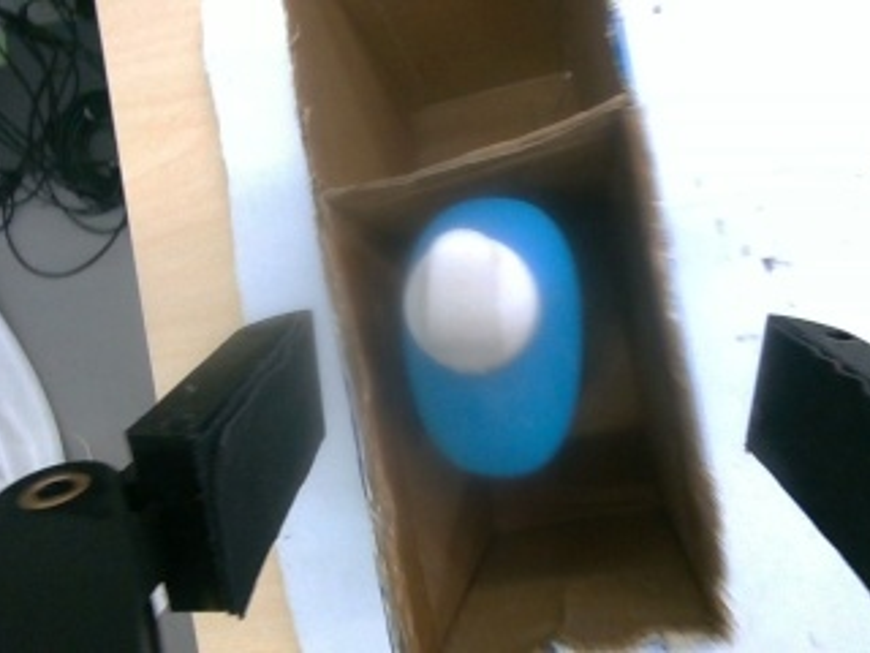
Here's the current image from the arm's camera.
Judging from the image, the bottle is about 80mm long.
